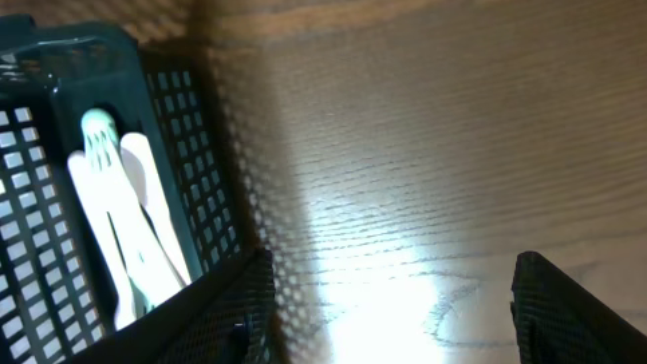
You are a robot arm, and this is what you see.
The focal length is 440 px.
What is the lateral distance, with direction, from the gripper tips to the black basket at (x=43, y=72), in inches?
7.6 inches to the left
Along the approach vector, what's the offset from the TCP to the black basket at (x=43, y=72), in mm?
156 millimeters
